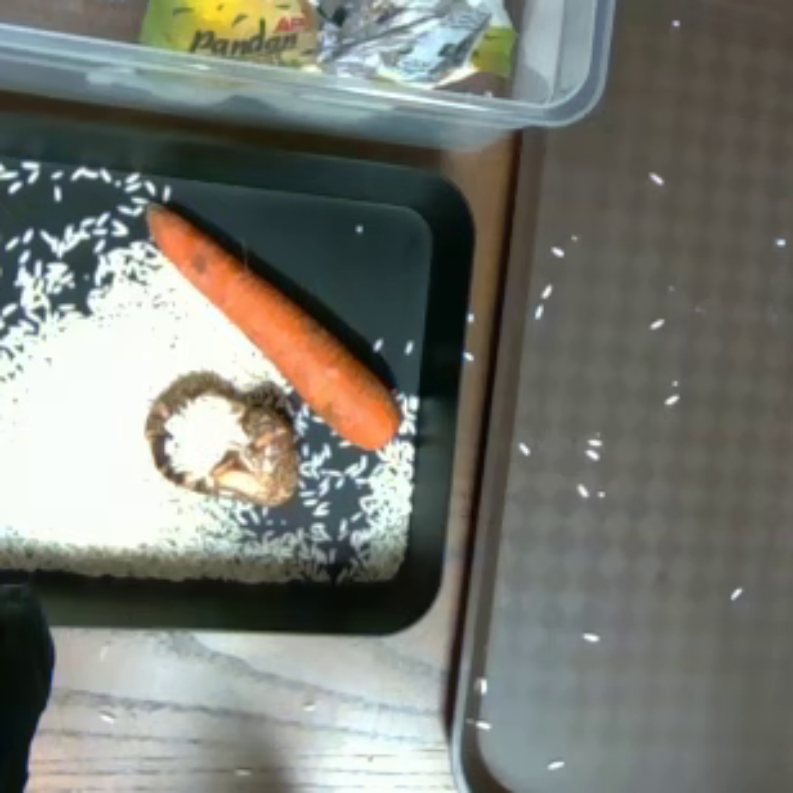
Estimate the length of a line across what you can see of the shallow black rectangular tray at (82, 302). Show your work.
Real size ~ 19.9 cm
Endpoints: (50, 614), (101, 128)
Size in the image = sqrt((101 - 50)**2 + (614 - 128)**2) = 489 px
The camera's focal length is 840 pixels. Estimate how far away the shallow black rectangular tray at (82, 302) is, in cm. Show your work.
Depth = focal length * real size / size in the image = 840 * 19.9 / 489 = 34.2 cm
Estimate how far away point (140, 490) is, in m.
0.348
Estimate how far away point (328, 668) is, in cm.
36.6
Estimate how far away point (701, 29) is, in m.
0.399
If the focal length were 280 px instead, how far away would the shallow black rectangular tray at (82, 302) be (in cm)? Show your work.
Depth = focal length * real size / size in the image = 280 * 19.9 / 489 = 11.4 cm
